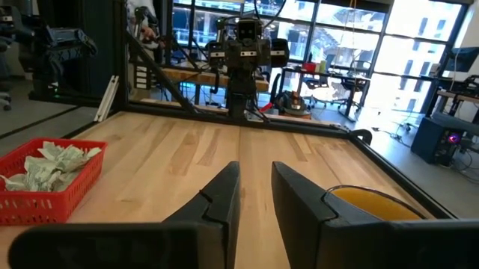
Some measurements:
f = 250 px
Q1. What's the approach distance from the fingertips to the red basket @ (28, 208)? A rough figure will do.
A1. approx. 13 cm

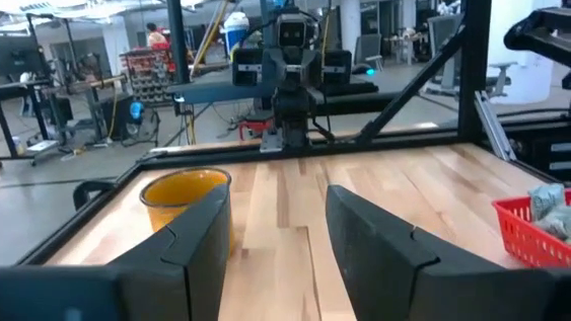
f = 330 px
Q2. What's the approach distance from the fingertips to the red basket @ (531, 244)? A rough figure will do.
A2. approx. 17 cm

